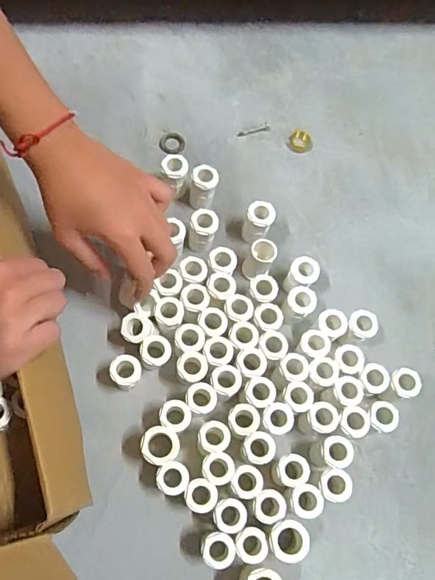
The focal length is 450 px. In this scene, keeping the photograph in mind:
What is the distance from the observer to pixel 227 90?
1.825 ft

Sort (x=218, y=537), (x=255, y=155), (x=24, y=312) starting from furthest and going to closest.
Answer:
1. (x=255, y=155)
2. (x=218, y=537)
3. (x=24, y=312)

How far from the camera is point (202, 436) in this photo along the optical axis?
35.7 centimetres

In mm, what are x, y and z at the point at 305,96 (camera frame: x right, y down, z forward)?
(95, -206, 548)

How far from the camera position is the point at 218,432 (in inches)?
14.13

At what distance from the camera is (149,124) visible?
1.728ft

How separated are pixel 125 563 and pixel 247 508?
0.113 meters

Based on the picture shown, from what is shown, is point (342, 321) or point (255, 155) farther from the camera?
point (255, 155)

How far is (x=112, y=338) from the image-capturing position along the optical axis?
0.419 m

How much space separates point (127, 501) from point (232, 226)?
28.9 cm

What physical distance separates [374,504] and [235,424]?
143mm

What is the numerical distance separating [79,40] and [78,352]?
1.195ft

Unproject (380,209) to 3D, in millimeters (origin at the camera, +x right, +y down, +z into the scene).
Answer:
(168, -79, 504)

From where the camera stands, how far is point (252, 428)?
36.0cm

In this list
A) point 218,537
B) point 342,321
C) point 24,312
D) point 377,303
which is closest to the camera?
point 24,312

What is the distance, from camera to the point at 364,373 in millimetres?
393

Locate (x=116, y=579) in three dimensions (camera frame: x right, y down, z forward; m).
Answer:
(-0.083, 0.238, 0.335)

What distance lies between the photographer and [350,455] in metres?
0.358

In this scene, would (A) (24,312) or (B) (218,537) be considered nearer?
(A) (24,312)

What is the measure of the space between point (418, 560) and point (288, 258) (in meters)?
0.298

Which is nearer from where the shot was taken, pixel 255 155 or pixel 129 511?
pixel 129 511

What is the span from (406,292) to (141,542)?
344 mm

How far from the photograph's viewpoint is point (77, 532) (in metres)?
0.341
